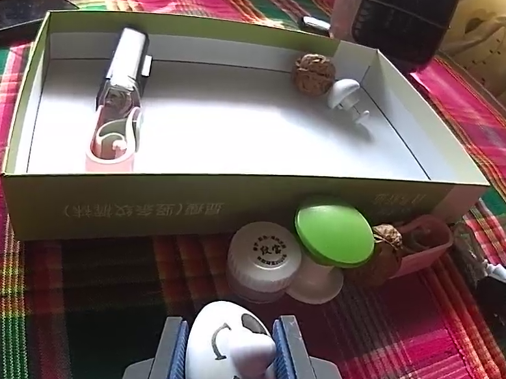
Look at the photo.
Operator: As the image shows it, is the walnut left or right of the pink clip?
Robot: Right
Operator: Is the measured width of the white jar above 0.01 m?
Robot: Yes
Operator: Benchmarked against the green box at 229,211, is the small white knob farther or closer from the viewer's standpoint?
Robot: Farther
